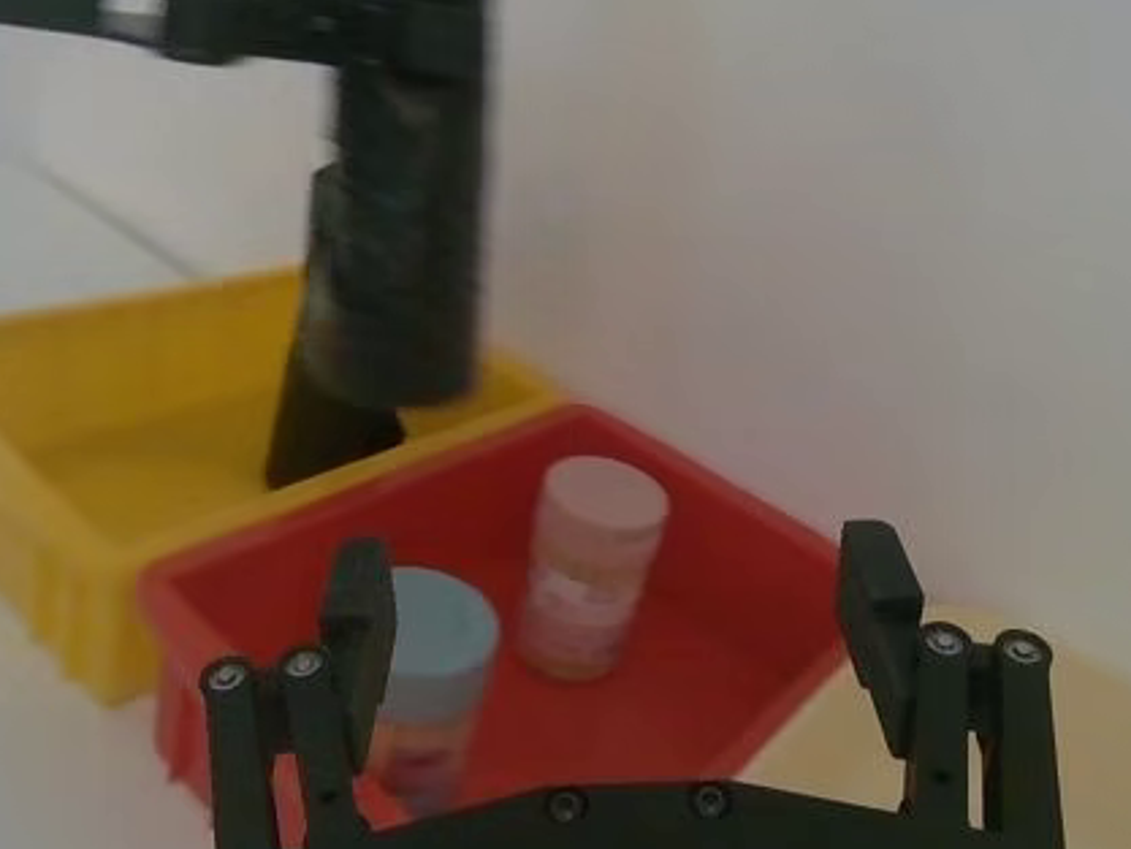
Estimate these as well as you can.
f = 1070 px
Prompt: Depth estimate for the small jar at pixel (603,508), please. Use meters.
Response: Depth: 0.415 meters.

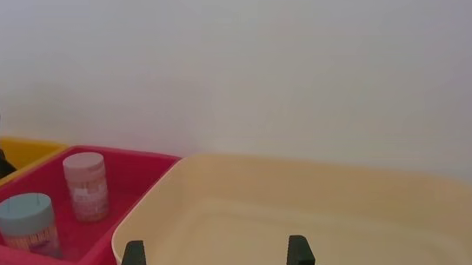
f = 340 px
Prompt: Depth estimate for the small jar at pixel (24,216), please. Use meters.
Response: Depth: 0.308 meters.

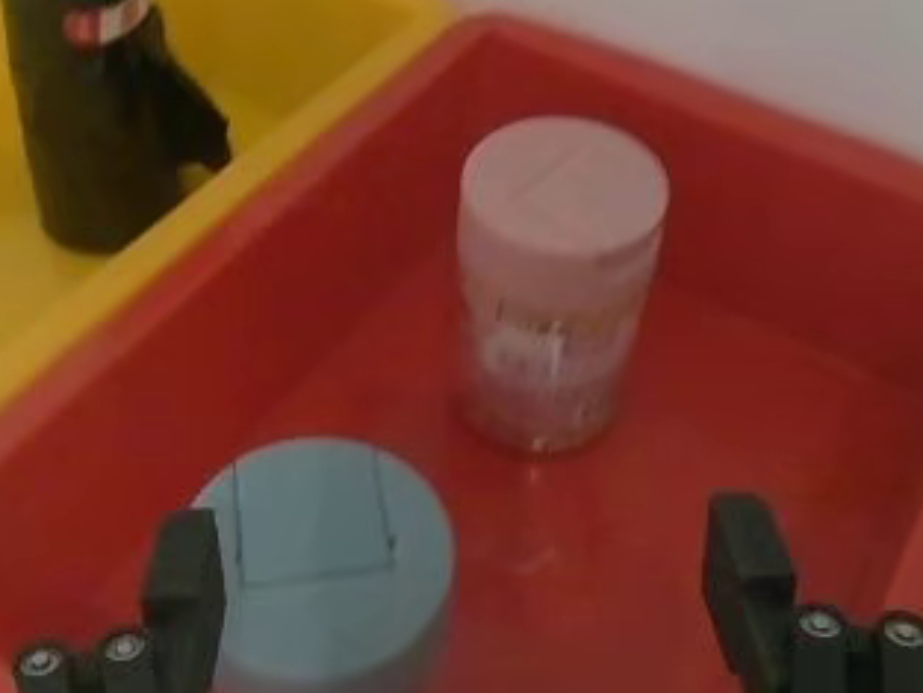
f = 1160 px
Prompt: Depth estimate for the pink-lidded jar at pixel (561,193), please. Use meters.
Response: Depth: 0.276 meters.

